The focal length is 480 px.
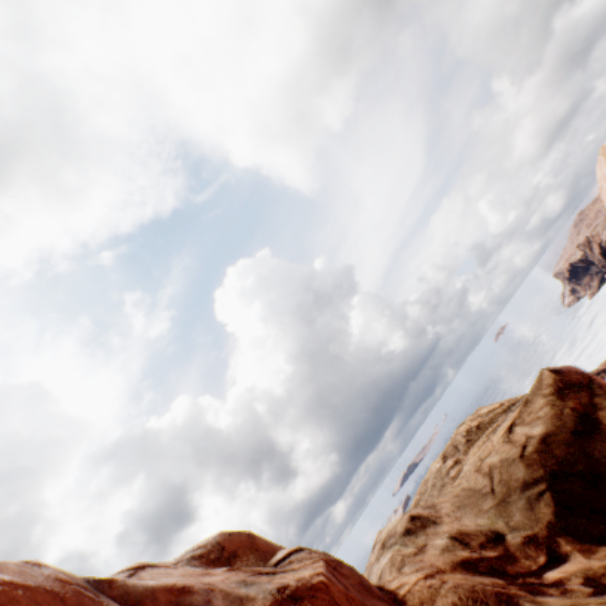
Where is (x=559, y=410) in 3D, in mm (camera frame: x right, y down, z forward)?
(5533, 2336, 9483)

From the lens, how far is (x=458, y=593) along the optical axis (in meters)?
6.06

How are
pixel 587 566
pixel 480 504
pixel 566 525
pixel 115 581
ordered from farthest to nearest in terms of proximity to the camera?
pixel 480 504, pixel 566 525, pixel 587 566, pixel 115 581

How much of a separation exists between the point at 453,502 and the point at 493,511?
1.58 metres

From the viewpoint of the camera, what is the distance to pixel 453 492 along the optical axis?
1136 centimetres

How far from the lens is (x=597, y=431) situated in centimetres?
853

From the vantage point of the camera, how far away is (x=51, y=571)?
15.6ft

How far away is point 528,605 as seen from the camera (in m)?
5.25

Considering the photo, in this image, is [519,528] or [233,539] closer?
[519,528]

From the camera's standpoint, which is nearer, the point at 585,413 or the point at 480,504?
the point at 585,413

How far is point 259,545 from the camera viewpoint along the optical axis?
9.84m

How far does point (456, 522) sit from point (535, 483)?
2.19 meters

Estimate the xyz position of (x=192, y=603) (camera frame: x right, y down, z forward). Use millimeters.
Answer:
(-1288, 3609, 5518)

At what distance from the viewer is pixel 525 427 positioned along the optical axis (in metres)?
10.1

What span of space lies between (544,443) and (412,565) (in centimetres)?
371

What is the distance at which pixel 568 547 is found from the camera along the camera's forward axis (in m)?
7.21

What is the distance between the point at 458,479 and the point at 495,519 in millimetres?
2986

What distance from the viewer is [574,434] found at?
8853mm

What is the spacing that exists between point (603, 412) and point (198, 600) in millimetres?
8062

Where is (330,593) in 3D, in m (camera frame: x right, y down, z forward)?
(0.37, 3.70, 5.70)

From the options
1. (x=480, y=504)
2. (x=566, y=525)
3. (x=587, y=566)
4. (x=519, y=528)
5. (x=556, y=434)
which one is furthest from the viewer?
(x=480, y=504)

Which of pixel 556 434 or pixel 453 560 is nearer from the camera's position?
pixel 453 560

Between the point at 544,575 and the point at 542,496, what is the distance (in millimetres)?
1838
